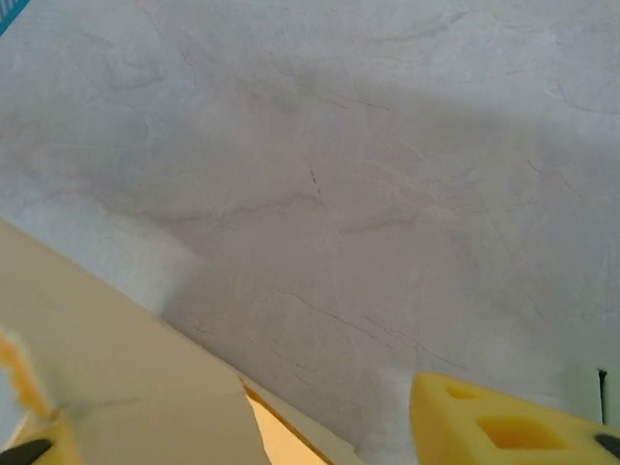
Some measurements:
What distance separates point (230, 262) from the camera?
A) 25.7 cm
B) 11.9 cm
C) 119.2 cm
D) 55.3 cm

A

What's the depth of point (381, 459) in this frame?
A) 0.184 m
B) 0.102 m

A

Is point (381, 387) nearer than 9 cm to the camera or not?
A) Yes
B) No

B

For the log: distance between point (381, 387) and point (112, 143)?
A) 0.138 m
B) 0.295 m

B

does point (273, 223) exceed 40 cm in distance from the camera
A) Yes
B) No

B

